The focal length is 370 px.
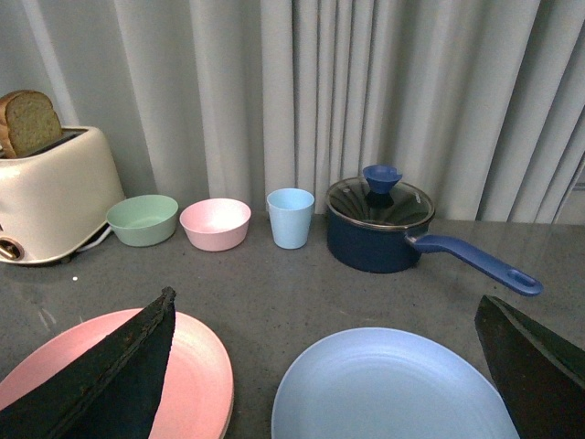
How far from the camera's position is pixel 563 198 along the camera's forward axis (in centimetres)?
64.6

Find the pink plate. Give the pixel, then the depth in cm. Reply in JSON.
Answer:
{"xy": [196, 367], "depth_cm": 38.7}

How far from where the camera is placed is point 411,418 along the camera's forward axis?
1.153 ft

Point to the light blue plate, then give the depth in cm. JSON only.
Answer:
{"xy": [393, 389], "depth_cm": 37.8}

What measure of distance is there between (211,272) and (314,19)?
0.401m

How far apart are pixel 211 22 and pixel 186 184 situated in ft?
1.014

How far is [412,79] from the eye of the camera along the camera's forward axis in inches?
23.02

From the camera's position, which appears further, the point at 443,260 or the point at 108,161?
the point at 108,161

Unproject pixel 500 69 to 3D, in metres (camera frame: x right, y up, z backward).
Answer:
(0.308, 0.228, -0.535)

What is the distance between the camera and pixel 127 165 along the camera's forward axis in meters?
0.726

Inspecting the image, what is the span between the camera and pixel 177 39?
1.964 feet

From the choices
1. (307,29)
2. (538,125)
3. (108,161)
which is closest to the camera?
(307,29)

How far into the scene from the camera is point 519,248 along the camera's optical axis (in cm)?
60.9

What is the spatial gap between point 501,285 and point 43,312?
0.638 metres

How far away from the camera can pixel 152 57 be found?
59.0 centimetres

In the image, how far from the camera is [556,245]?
2.023 feet

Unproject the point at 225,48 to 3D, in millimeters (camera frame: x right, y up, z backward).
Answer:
(-106, 275, -569)

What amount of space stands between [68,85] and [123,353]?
692 mm
